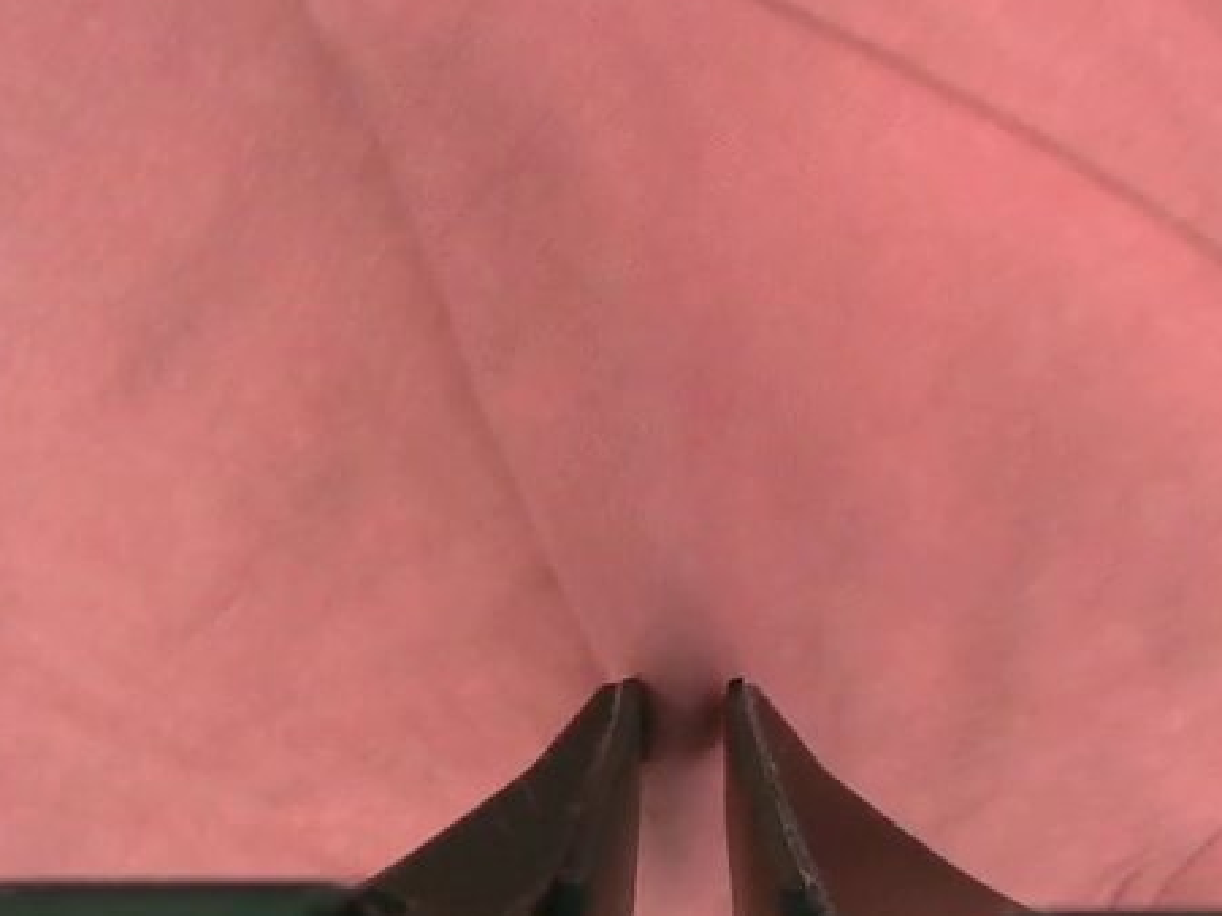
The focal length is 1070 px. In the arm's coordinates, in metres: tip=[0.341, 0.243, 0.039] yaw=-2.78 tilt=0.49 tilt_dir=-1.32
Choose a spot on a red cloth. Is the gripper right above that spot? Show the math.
Red cloth: pixel (361, 334)
Spot straight below the gripper: (670, 634)
Error right in the picture ≈ -0.043 m
Error up in the picture ≈ 0.047 m
Picture right, in the arm's axes = (cos(yaw), sin(yaw)) = (cos(-2.78), sin(-2.78)) = (-0.935, -0.354)
Picture up, in the arm's axes = (-sin(yaw), cos(yaw)) = (0.354, -0.935)
Move = error right × picture right + error up × picture up = -0.043 × (-0.935, -0.354) + 0.047 × (0.354, -0.935) = (0.057, -0.029) m
Target = tip + move = (0.341, 0.243) + (0.057, -0.029) = (0.398, 0.214) m
Length of the move = √(0.057² + (-0.029)²) = 0.064 m
Lined up (within 0.02 m)? 0.064 ≥ 0.02, so no
